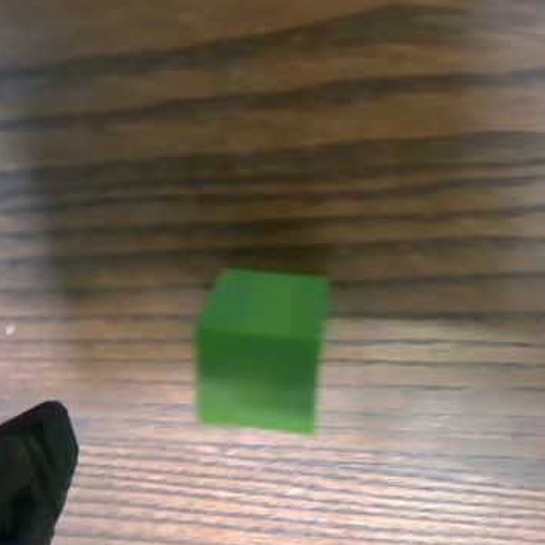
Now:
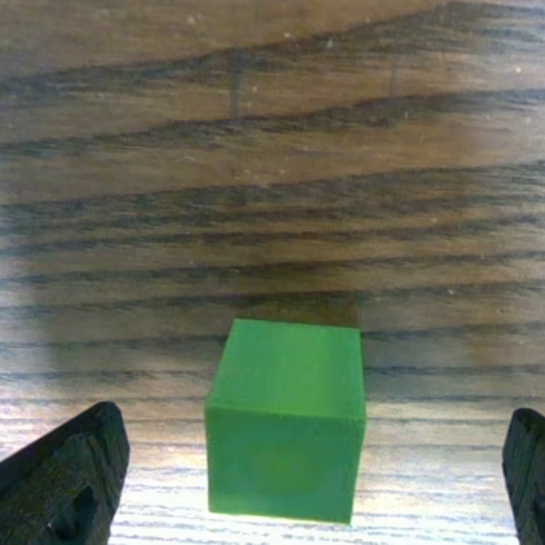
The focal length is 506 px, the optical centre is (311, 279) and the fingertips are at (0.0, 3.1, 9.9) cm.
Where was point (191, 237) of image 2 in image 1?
[187, 197]
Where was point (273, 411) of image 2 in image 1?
[248, 333]
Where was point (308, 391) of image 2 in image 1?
[277, 321]
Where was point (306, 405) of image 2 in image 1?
[275, 330]
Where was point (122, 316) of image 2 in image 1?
[130, 266]
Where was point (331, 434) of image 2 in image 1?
[294, 351]
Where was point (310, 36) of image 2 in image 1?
[283, 30]
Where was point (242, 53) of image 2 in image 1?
[227, 44]
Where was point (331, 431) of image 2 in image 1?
[294, 349]
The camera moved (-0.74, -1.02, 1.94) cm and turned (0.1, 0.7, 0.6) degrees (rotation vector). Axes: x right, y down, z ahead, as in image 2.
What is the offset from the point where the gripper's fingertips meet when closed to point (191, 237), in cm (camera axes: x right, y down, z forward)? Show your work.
Same point in image 1: (187, 197)
Lens distortion: small
Corrected for the turn = (187, 197) rotated by (-0.1, -0.7, -0.6) degrees = (180, 199)
Shift in y = 199 - 237 = -38 px
Pixels from centre = 199 - 279 = -80 px
Depth = (focal length * move down - pixels from centre * move ahead) / shift = (506 * (-1.02) - (-80) * 1.94) / (-38) = (-516.12 - (-155.2)) / (-38) = -360.92 / (-38) = 9.5 cm
Right of the camera = (x - centre x) * depth / focal length = (191 - 311) * 9.5 / 506 = -2.3 cm
Down from the camera = (y - centre y) * depth / focal length = (237 - 279) * 9.5 / 506 = -0.8 cm
Offset = (right, down, depth) - fingertips = (-2.3, -0.8, 9.5) - (0.0, 3.1, 9.9) = (-2.3, -3.9, -0.4) cm
Is that point where the fingertips would close? no
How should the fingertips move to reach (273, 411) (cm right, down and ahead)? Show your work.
Same point in image 1: (248, 333)
Lens distortion: small
Corrected for the turn = (248, 333) rotated by (-0.1, -0.7, -0.6) degrees = (242, 335)
Shift in y = 335 - 411 = -76 px
Pixels from centre = 335 - 279 = 56 px
Depth = (focal length * move down - pixels from centre * move ahead) / shift = (506 * (-1.02) - 56 * 1.94) / (-76) = (-516.12 - 108.64) / (-76) = -624.76 / (-76) = 8.2 cm
Right of the camera = (x - centre x) * depth / focal length = (273 - 311) * 8.2 / 506 = -0.6 cm
Down from the camera = (y - centre y) * depth / focal length = (411 - 279) * 8.2 / 506 = 2.1 cm
Offset = (right, down, depth) - fingertips = (-0.6, 2.1, 8.2) - (0.0, 3.1, 9.9) = (-0.6, -1.0, -1.7) cm
Is that point where the fingertips would close? maybe
